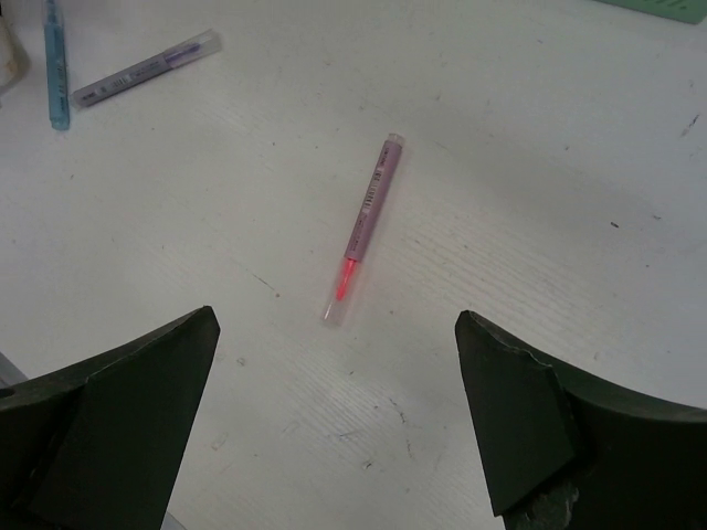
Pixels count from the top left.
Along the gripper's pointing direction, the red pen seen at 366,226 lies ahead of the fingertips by 103 mm.
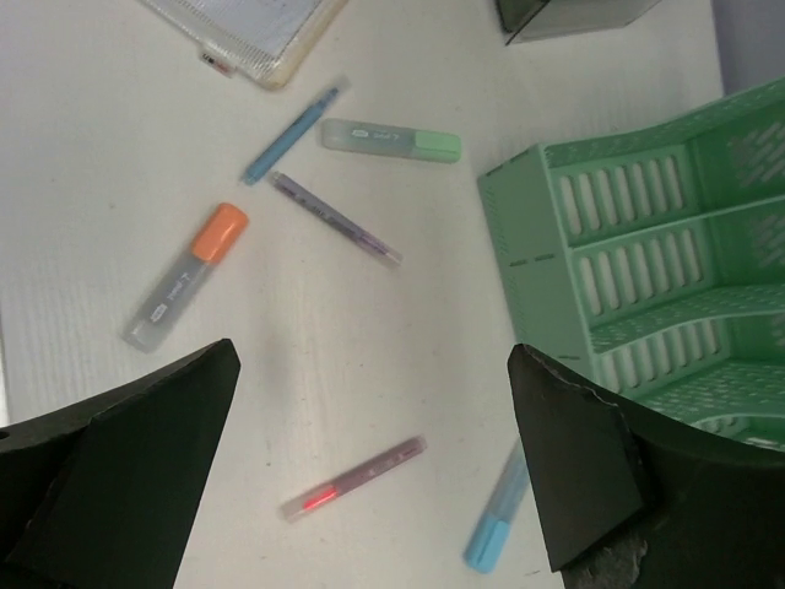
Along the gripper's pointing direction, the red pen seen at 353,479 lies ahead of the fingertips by 45 mm.
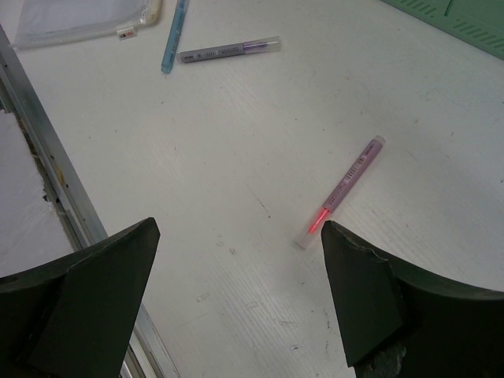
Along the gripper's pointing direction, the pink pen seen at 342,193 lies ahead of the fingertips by 90 mm.
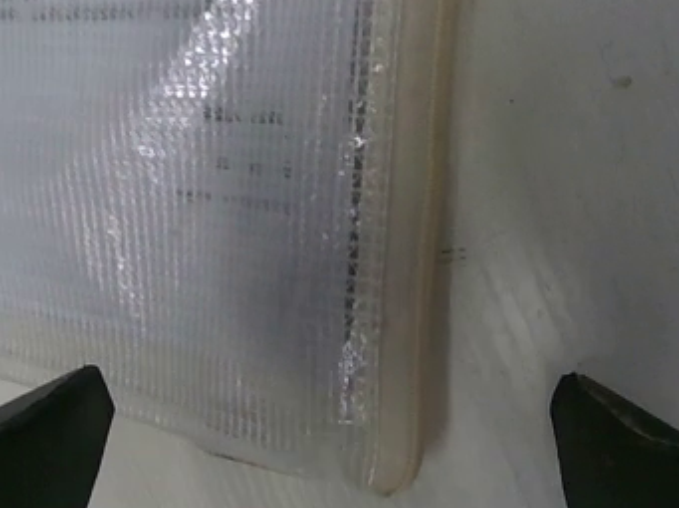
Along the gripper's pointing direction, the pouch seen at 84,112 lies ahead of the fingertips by 70 mm.
